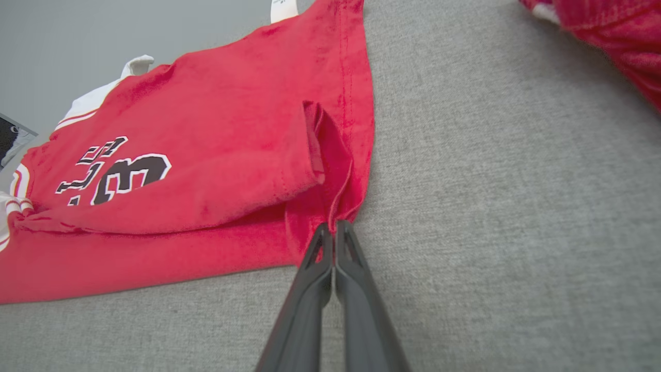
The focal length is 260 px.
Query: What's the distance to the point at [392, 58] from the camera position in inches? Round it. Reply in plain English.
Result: The estimated depth of the point at [392, 58] from the camera is 6 inches.
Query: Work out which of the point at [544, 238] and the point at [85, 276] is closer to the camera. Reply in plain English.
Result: Between the point at [85, 276] and the point at [544, 238], the nearer to the camera turns out to be the point at [544, 238].
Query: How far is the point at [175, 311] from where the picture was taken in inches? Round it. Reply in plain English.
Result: The camera is separated from the point at [175, 311] by 5 inches.
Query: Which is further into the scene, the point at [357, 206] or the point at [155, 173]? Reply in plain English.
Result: Of the point at [357, 206] and the point at [155, 173], the one farther from the camera is the point at [155, 173].
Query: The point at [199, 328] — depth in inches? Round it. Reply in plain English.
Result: The distance from the camera to the point at [199, 328] comes out to 5 inches.
